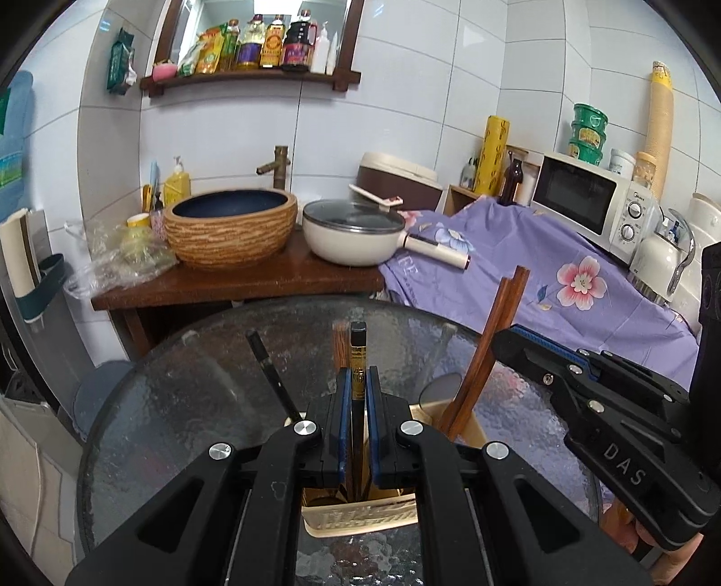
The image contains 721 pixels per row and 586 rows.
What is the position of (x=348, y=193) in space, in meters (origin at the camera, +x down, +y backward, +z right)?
(-0.429, -1.022, -0.047)

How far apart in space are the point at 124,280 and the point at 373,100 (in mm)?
1003

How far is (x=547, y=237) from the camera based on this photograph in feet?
2.339

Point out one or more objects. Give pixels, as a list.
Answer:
- gold band [357, 352]
- round glass table [180, 428]
- beige utensil holder [361, 523]
- microwave [590, 203]

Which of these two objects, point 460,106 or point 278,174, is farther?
point 460,106

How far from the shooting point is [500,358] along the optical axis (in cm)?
12.9

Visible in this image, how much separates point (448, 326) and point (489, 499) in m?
0.536

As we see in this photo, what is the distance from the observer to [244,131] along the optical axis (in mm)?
760

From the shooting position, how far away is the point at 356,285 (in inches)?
27.06

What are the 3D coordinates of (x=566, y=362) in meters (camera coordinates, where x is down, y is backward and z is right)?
(0.027, -0.099, 0.094)

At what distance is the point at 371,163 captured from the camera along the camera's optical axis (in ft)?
2.676

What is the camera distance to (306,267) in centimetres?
69.3

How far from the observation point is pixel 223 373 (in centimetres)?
38.3

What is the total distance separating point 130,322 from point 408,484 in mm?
788

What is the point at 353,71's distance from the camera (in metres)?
0.712

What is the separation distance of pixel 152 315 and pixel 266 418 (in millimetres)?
559

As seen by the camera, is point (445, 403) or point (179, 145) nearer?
point (445, 403)

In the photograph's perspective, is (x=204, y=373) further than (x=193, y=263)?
No
